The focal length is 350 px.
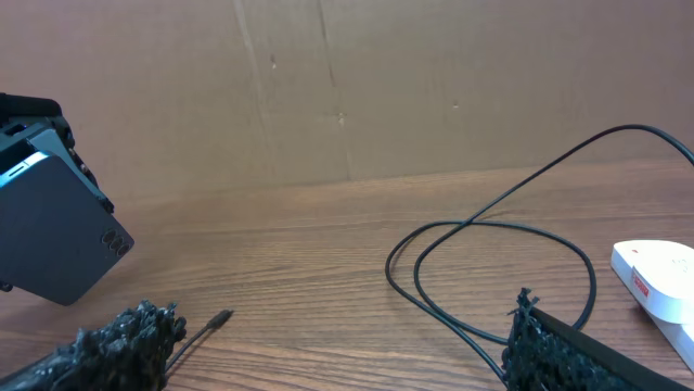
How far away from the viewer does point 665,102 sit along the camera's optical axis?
50.2cm

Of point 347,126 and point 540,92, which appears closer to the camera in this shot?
point 540,92

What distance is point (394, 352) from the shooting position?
11.95 inches

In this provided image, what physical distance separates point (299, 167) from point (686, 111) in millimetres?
607

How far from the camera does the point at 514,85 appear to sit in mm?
537

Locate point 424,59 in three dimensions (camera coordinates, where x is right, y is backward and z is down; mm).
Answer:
(127, -550, -211)

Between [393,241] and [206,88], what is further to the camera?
[206,88]

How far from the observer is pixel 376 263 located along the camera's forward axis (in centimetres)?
41.9

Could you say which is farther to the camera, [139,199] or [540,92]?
[139,199]

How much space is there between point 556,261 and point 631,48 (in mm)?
346

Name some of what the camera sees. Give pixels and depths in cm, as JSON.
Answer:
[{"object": "cardboard wall", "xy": [347, 88], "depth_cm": 59.5}, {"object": "phone", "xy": [54, 235], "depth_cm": 25.0}]

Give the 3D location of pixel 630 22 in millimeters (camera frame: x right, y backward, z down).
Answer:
(389, -473, -232)

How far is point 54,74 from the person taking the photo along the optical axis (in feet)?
2.333

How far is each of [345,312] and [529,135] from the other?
41.9 cm

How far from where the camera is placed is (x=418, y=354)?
11.69 inches

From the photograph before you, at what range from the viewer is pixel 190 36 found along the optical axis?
617 mm

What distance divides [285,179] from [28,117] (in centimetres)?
40.1

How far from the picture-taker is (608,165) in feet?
1.738
